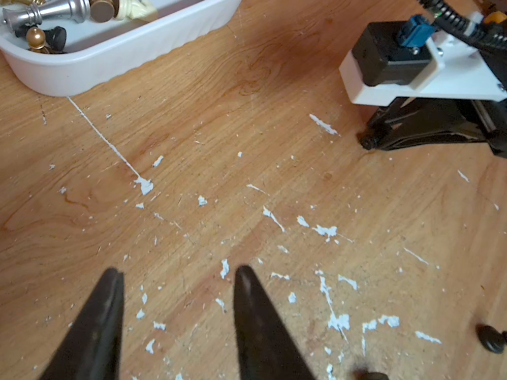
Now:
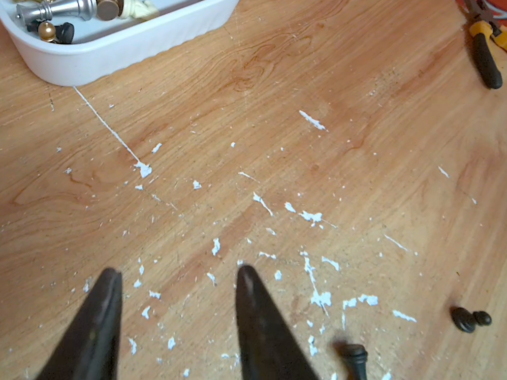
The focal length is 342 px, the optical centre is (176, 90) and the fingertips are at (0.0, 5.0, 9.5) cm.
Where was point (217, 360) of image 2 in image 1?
out of view
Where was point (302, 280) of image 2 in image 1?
[318, 302]
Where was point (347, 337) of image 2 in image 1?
[368, 363]
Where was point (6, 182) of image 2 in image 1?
out of view
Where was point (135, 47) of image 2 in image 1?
[132, 52]
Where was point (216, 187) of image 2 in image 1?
[223, 202]
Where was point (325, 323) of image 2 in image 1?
[344, 349]
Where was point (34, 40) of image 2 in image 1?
[20, 51]
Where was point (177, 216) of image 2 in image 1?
[181, 236]
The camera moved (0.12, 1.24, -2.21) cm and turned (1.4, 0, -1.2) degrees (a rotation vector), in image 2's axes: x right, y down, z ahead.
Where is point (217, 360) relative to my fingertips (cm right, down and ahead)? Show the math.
Same point in image 1: out of view, so can't triangulate
Depth ≈ 21.7 cm
Right of the camera ≈ 2.6 cm
Down from the camera ≈ 16.1 cm
From the fingertips = (right, down, depth) − fingertips = (2.6, 16.1, 21.7) − (0.0, 5.0, 9.5) = (2.6, 11.1, 12.2) cm
Between the fingers? no
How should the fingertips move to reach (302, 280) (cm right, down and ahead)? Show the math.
Same point in image 1: (318, 302)
Lens distortion: small
Corrected for the turn = (318, 302) rotated by (-1.4, 0, 1.2) degrees = (316, 317)
Shift in y = 317 − 280 = 37 px
Pixels from centre = 317 − 90 = 227 px
Depth = (focal length × move down − pixels from centre × move ahead) / shift = (342 × 1.24 − 227 × (-2.21)) / 37 = (424.08 − (-501.67)) / 37 = 925.75 / 37 = 25.0 cm
Right of the camera ≈ 9.2 cm
Down from the camera ≈ 13.1 cm
From the fingertips = (right, down, depth) − fingertips = (9.2, 13.1, 25.0) − (0.0, 5.0, 9.5) = (9.2, 8.1, 15.5) cm
Between the fingers? no
